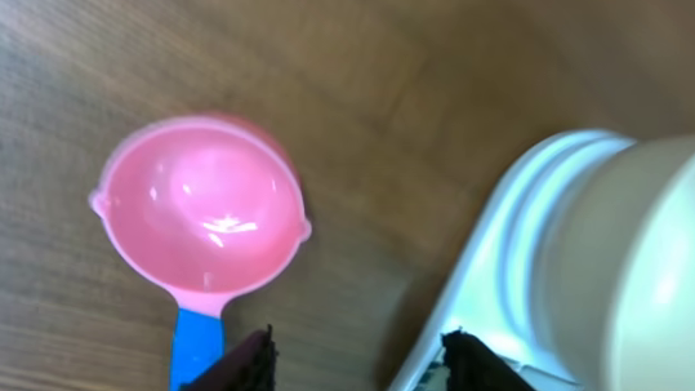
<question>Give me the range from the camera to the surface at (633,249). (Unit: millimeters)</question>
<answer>161</answer>
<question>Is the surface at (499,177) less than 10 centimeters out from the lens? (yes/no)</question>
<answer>No</answer>
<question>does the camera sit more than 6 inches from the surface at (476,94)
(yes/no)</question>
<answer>Yes</answer>
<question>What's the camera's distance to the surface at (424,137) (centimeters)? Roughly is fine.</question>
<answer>23</answer>
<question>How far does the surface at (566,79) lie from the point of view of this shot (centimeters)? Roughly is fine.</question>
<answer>27</answer>
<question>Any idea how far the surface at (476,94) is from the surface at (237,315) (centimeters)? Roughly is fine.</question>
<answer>18</answer>
